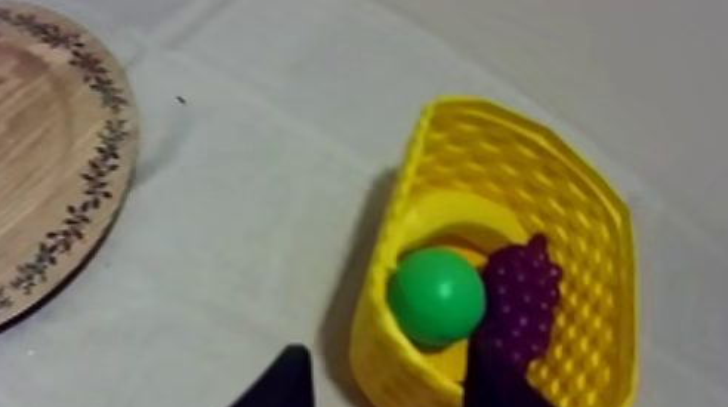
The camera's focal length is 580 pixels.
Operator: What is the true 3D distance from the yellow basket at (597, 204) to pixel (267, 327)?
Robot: 24.9 cm.
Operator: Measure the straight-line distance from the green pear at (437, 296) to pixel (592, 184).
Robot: 15.1 cm.
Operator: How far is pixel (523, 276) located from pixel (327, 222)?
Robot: 14.2 cm.
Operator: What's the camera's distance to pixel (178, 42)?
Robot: 45.3 cm.
